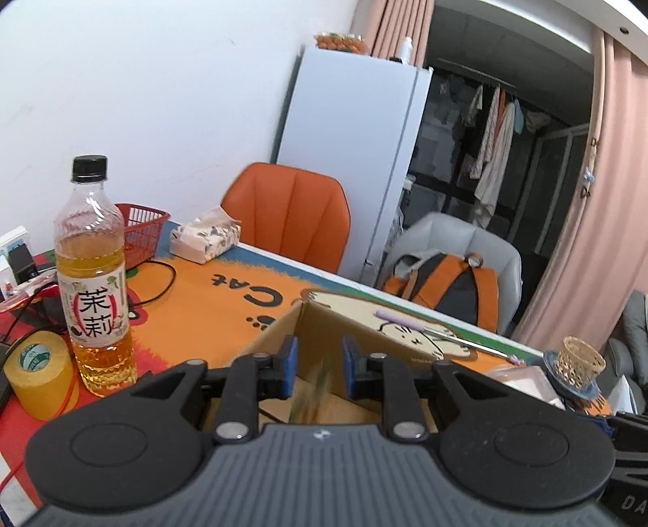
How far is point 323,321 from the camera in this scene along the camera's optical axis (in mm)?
302

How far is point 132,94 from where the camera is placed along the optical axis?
491mm

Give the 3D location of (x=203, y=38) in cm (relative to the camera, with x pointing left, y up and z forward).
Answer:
(32.1, 62.6, 58.9)

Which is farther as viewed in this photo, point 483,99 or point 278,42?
point 483,99

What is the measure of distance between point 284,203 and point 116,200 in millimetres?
641

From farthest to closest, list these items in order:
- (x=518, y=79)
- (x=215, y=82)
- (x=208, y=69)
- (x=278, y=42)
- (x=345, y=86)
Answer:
(x=518, y=79)
(x=345, y=86)
(x=278, y=42)
(x=215, y=82)
(x=208, y=69)

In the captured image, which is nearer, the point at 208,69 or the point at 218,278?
the point at 218,278

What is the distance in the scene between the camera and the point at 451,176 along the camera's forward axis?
9.926ft

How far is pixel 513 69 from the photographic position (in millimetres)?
1847

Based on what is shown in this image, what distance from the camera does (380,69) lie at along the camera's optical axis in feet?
3.199

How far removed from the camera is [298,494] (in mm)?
42

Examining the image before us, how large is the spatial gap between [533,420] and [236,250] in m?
0.645

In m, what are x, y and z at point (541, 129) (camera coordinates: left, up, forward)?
(-2.244, 1.441, 2.224)

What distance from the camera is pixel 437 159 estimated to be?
9.926 feet

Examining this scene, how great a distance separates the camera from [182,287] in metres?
0.460

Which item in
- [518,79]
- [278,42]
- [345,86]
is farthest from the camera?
[518,79]

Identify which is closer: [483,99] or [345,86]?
[345,86]

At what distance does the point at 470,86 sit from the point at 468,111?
317mm

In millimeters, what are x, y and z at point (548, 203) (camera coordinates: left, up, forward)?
(-2074, 611, 2138)

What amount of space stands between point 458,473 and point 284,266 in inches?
23.62

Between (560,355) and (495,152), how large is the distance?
2.294m

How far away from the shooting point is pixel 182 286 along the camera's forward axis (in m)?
0.460

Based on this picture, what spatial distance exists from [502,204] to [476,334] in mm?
2987
